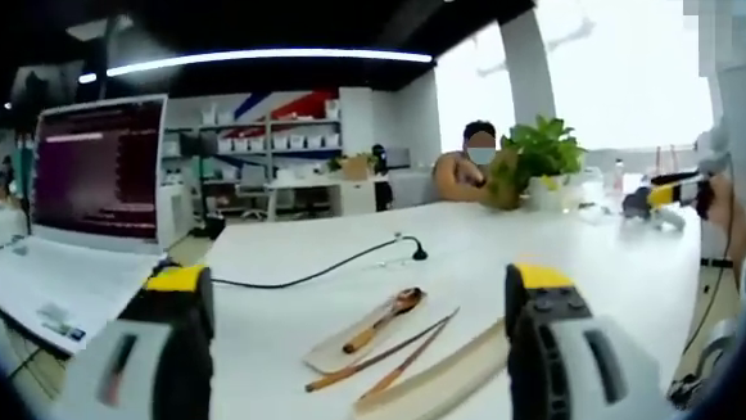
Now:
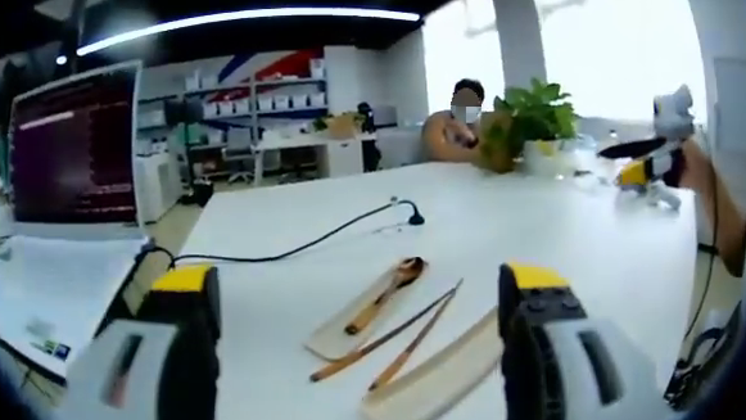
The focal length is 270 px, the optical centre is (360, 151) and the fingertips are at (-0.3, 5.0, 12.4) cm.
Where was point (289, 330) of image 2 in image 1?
[288, 348]
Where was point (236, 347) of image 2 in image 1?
[237, 358]
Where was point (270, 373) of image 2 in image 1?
[267, 381]
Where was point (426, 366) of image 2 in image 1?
[419, 379]
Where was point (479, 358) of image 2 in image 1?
[472, 372]
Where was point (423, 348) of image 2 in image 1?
[415, 366]
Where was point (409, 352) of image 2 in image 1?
[402, 369]
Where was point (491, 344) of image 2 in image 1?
[486, 358]
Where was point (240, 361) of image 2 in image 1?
[239, 370]
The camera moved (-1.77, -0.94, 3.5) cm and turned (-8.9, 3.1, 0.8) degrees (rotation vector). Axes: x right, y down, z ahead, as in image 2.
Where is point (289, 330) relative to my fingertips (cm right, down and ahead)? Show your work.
Same point in image 1: (288, 348)
Lens distortion: too large to triangulate
Estimated depth ≈ 27.1 cm
Right of the camera ≈ -8.8 cm
Down from the camera ≈ 22.1 cm
From the fingertips = (right, down, depth) − fingertips = (-8.8, 22.1, 27.1) − (-0.3, 5.0, 12.4) = (-8.5, 17.1, 14.7) cm
Between the fingers? no
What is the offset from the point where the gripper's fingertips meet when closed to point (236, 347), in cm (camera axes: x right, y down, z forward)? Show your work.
Same point in image 1: (237, 358)
Lens distortion: too large to triangulate
Estimated depth ≈ 23.0 cm
Right of the camera ≈ -14.6 cm
Down from the camera ≈ 23.1 cm
From the fingertips = (right, down, depth) − fingertips = (-14.6, 23.1, 23.0) − (-0.3, 5.0, 12.4) = (-14.3, 18.1, 10.6) cm
Between the fingers? no
